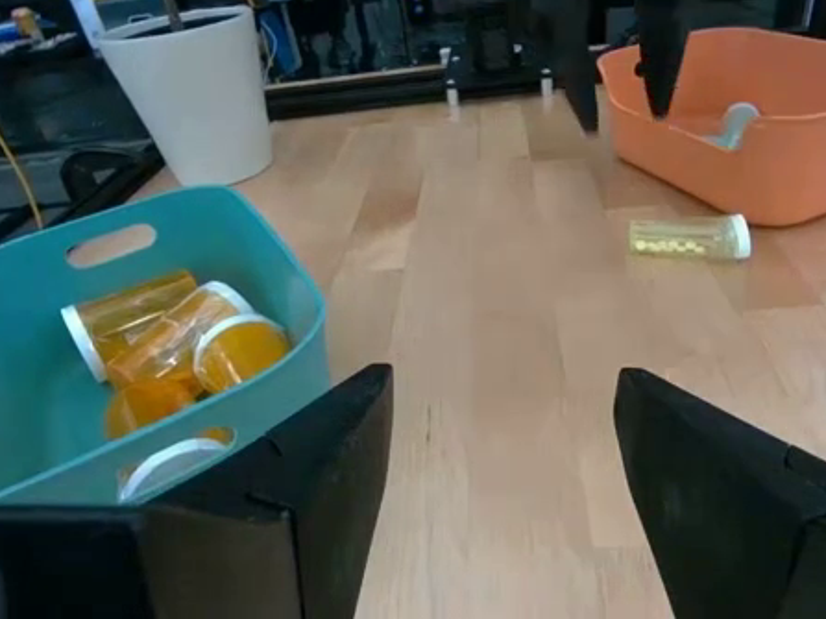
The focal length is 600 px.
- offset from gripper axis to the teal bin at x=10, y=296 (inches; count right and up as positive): (-10, -2)
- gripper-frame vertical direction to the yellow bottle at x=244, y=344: down
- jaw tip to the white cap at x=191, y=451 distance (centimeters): 14
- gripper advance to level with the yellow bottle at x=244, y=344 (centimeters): 17
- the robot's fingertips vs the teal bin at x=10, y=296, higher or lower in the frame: lower
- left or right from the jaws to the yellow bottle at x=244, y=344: left
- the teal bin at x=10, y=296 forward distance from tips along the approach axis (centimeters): 21
